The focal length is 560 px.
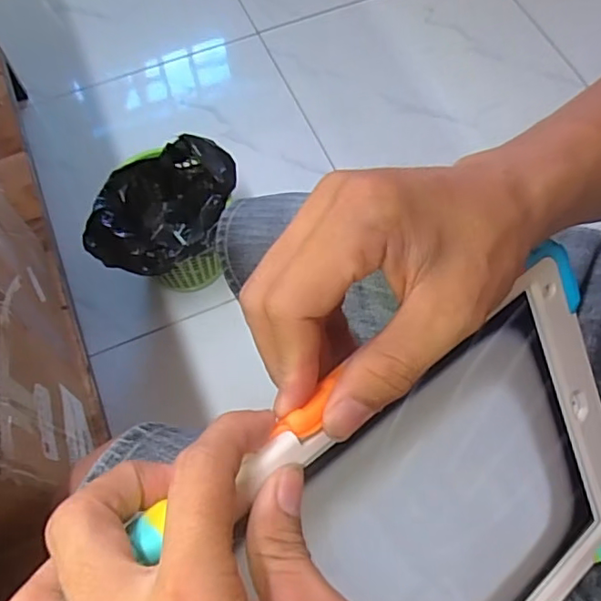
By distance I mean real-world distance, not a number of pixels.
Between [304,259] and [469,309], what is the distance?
6.0 cm

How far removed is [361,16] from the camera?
1.244m

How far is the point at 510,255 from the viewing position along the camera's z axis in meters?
0.211

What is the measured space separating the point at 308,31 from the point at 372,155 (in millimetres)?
323

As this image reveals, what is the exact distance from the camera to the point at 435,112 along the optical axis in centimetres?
116.1

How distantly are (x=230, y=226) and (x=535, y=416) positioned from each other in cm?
32.0

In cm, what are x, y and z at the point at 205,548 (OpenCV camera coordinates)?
(-2.5, 6.5, 14.7)

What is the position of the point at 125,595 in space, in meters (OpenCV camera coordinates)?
(-0.048, 0.080, 0.152)

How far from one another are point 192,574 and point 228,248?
413 millimetres

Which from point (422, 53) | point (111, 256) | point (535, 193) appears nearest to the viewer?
point (535, 193)

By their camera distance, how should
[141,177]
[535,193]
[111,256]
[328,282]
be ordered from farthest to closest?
[141,177] > [111,256] > [535,193] > [328,282]

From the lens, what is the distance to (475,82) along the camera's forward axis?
1.173 m

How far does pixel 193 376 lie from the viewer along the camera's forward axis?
0.971 m

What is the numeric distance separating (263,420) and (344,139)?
3.328 ft

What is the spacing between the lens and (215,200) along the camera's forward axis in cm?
84.7

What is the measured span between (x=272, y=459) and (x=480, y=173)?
137mm

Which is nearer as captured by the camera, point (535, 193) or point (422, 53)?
point (535, 193)

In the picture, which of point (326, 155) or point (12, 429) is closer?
point (12, 429)

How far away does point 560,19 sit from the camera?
1.381 meters

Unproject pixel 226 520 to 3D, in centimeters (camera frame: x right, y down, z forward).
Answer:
(-2.1, 6.1, 15.6)

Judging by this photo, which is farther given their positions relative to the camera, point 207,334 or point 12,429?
point 207,334

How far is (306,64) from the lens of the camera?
46.61 inches

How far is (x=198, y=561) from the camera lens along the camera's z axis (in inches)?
5.65
